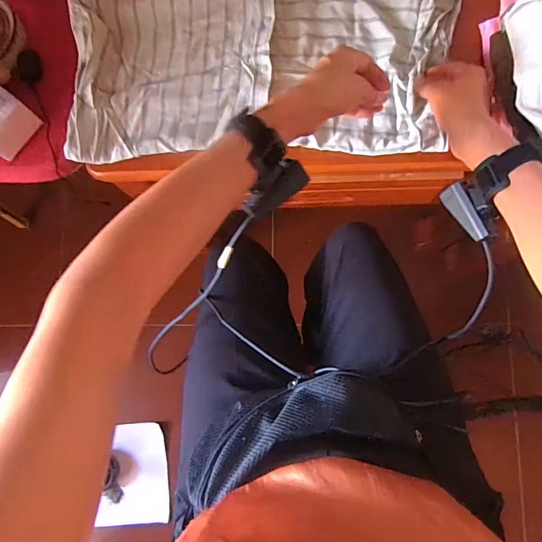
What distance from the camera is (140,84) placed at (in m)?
0.586

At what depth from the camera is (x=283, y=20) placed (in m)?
0.576

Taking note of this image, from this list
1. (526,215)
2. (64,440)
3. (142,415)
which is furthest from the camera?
(142,415)

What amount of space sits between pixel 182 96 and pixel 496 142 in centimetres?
39.3

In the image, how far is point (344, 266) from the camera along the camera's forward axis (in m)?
0.638

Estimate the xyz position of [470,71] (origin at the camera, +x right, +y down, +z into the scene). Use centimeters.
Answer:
(21.9, -21.8, 46.5)

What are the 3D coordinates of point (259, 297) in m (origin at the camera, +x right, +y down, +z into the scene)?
(-0.017, 0.042, 0.656)

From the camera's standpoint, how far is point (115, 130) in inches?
22.76

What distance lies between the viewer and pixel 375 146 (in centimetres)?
53.3

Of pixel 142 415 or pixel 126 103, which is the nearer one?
pixel 126 103

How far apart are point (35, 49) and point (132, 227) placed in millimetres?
704

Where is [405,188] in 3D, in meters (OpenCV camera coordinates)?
(0.199, -0.121, 0.623)

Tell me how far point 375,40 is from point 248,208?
12.75 inches

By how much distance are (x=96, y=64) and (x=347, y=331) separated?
20.13 inches

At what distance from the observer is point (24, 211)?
3.957ft

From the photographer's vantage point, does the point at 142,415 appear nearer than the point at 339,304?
No

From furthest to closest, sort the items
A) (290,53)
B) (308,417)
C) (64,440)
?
(290,53), (308,417), (64,440)

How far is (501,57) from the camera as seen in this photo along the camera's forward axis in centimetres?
49.1

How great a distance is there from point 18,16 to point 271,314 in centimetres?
72.5

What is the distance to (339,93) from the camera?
0.400 m

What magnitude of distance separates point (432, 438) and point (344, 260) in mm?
277

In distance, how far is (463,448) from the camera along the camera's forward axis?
47.0cm

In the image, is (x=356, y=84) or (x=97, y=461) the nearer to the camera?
(x=97, y=461)
